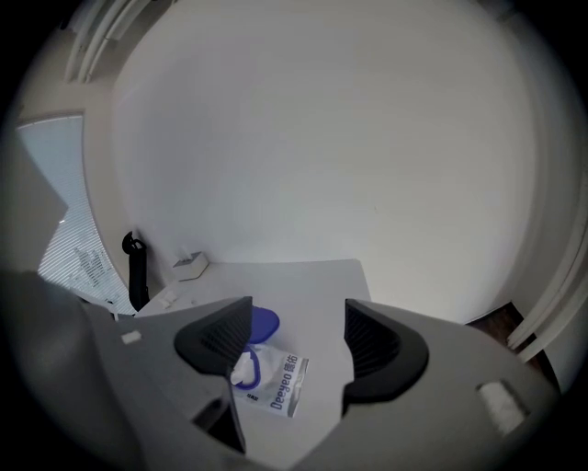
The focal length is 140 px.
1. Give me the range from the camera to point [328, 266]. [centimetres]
43.5 cm
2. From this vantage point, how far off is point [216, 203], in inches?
18.0 in
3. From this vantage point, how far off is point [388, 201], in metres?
0.343 m
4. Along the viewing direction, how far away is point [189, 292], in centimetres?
40.6 cm
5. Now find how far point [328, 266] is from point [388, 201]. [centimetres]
26.7 cm
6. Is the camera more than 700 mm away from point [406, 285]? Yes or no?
no
